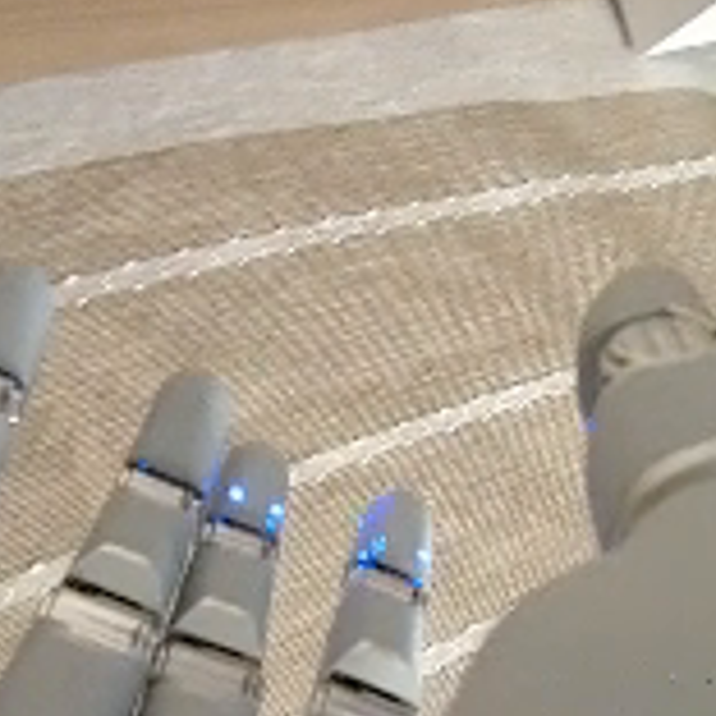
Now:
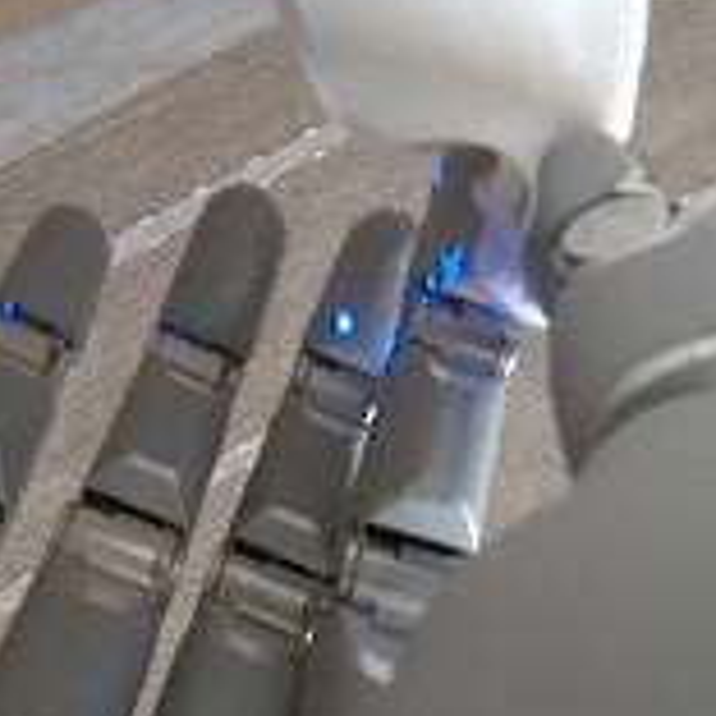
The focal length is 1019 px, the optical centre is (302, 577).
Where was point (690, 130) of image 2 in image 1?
[268, 409]
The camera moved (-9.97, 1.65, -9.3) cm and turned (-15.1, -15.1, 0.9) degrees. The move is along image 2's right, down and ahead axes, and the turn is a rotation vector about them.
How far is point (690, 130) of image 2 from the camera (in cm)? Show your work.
Match in image 1: (268, 409)
Lens distortion: small, but non-square pixels can throw off triangulation
Estimated depth ≈ 54.9 cm
